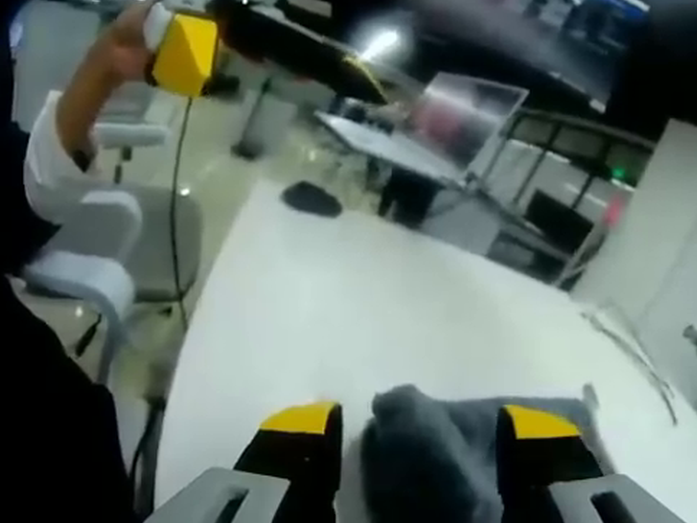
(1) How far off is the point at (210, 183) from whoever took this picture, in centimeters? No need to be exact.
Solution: That's 231 centimeters.
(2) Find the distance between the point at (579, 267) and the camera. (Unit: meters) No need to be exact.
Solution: The depth is 2.45 meters.
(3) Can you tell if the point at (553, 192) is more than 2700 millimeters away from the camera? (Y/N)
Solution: Y
